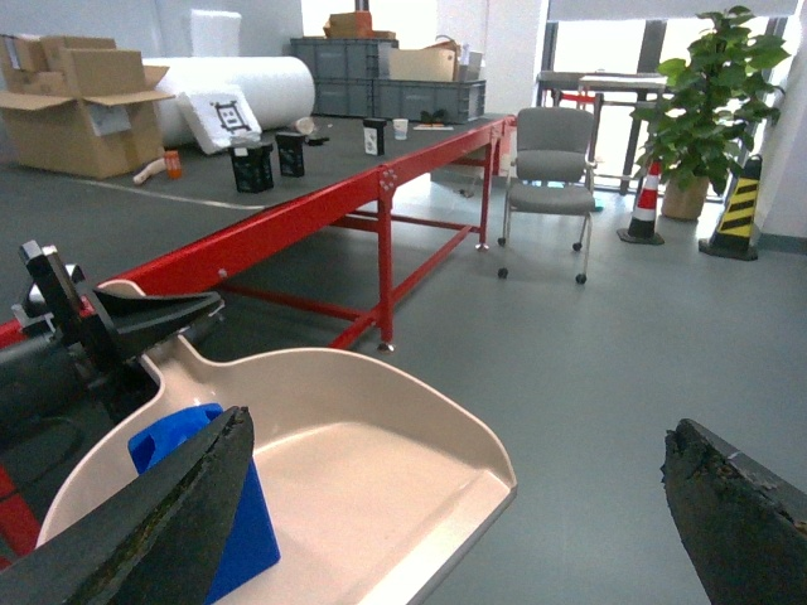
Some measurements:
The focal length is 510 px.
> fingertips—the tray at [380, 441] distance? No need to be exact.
That's about 24 centimeters.
